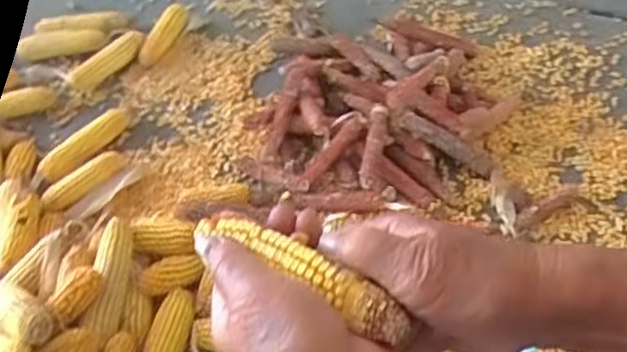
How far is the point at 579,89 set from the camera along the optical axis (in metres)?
1.09

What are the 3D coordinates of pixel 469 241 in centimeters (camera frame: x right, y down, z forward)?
(7.8, 3.3, 31.9)

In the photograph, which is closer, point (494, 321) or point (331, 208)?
point (494, 321)

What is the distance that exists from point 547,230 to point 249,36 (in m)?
0.67

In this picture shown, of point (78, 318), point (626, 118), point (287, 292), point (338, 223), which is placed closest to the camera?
point (287, 292)

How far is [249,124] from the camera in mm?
1039

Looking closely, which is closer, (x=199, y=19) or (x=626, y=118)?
(x=626, y=118)

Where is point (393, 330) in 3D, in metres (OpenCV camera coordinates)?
(0.040, 0.077, 0.314)

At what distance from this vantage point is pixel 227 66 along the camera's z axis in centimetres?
119.4

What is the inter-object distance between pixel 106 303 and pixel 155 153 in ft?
1.10

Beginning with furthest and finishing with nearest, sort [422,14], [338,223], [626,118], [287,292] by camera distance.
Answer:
[422,14] → [626,118] → [338,223] → [287,292]

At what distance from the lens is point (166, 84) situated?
1.19m

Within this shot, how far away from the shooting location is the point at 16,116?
1.16m

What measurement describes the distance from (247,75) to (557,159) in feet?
1.83

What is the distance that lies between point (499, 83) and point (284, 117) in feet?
1.28

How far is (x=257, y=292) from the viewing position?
12.07 inches

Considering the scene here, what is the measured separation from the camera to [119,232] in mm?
872

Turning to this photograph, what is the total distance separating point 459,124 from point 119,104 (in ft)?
1.99

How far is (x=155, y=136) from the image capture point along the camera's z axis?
43.55 inches

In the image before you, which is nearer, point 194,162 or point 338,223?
point 338,223

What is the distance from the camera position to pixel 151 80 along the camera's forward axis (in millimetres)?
1190

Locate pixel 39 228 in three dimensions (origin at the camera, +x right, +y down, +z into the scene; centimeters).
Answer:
(-41.4, 8.0, 96.0)

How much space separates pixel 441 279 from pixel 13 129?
1008 mm
